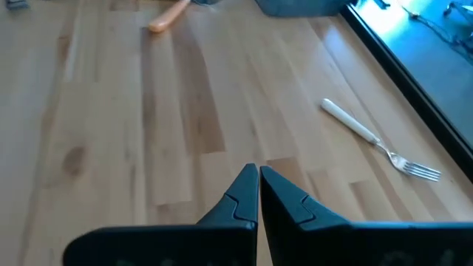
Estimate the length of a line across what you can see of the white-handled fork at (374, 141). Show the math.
True size ≈ 17.0 cm
Opposite edges: (322, 108), (435, 181)
Size in the image = √((435 - 322)² + (181 - 108)²) = 135 px
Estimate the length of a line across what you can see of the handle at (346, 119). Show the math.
True size ≈ 9.0 cm
Opposite edges: (322, 101), (378, 142)
Size in the image = √((378 - 322)² + (142 - 101)²) = 69 px
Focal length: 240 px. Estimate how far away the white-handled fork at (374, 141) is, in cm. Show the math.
Distance = focal length × true size / size in the image = 240 × 17.0 / 135 = 30.2 cm
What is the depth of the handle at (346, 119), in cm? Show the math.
Distance = focal length × true size / size in the image = 240 × 9.0 / 69 = 31.3 cm
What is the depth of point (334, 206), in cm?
26.0
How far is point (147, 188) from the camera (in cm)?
23.2
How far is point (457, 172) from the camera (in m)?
0.32
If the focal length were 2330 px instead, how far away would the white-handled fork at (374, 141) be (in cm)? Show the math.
Distance = focal length × true size / size in the image = 2330 × 17.0 / 135 = 293.4 cm
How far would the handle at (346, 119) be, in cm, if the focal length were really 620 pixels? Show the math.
Distance = focal length × true size / size in the image = 620 × 9.0 / 69 = 80.9 cm
